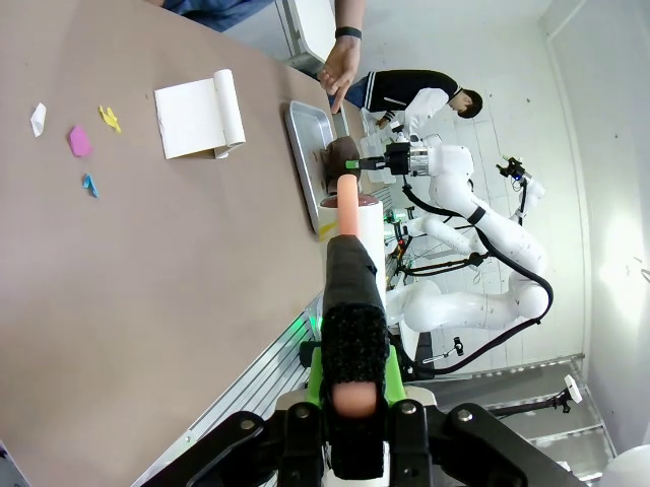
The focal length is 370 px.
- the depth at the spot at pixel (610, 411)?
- 266.4 centimeters
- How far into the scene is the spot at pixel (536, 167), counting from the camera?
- 324.6 centimeters
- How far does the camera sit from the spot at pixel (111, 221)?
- 36.2 centimeters
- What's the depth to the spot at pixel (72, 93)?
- 31.5 centimeters
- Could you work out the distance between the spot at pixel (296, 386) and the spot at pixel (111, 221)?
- 75.6 centimeters
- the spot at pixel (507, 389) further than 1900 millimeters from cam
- yep
